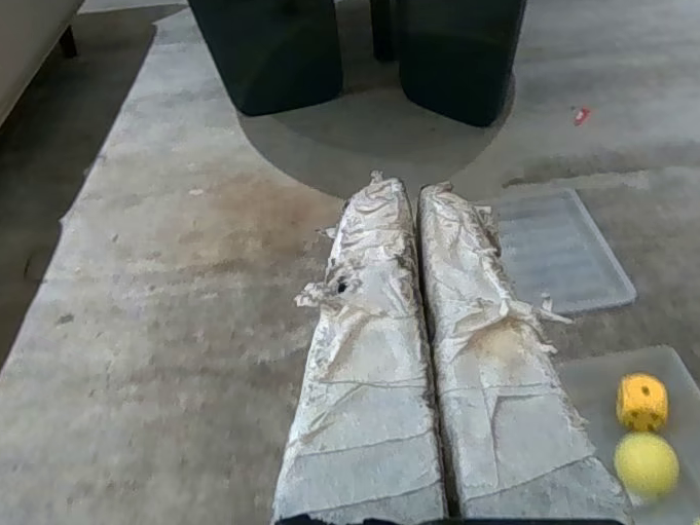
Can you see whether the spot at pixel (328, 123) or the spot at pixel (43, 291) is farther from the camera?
The spot at pixel (328, 123) lies farther out.

